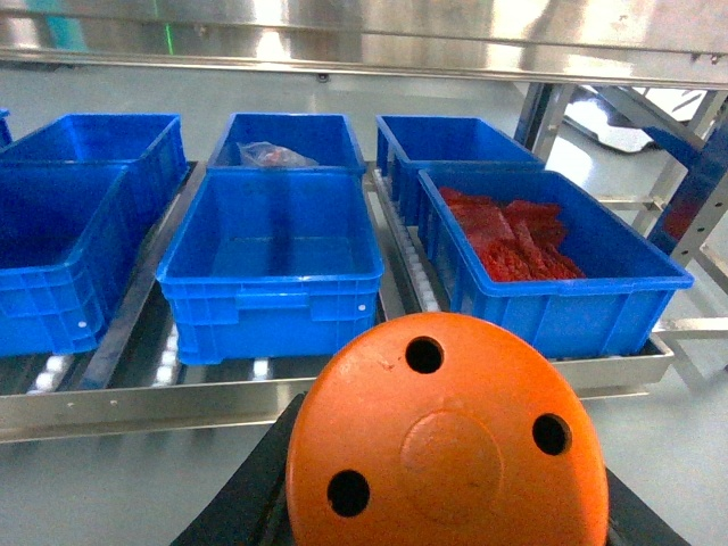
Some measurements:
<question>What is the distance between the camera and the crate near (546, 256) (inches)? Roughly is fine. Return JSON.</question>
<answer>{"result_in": 37}</answer>
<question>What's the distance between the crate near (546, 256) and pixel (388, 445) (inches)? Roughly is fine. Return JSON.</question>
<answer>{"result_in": 37}</answer>
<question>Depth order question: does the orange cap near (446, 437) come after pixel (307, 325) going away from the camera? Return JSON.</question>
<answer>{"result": false}</answer>
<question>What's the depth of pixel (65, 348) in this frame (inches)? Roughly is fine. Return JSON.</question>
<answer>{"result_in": 28}</answer>
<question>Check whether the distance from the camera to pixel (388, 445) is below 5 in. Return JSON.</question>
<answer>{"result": true}</answer>
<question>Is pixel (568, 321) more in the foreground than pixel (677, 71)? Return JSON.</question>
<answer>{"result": false}</answer>
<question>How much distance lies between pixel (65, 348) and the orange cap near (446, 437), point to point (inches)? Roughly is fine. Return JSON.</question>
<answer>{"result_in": 32}</answer>
